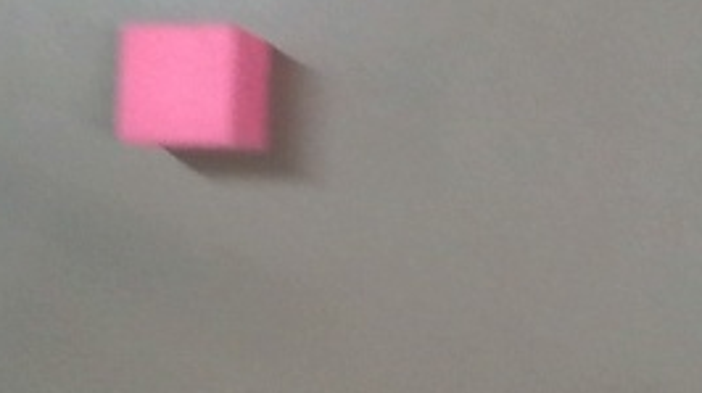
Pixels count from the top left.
Query: Width of the pink cube at (193, 77) please. (in cm) Tell me briefly.
Result: For the pink cube at (193, 77), the width is 7.4 cm.
Query: Estimate the distance between the camera and the pink cube at (193, 77). (in cm) Tell me briefly.
Result: The depth of the pink cube at (193, 77) is 50.3 cm.
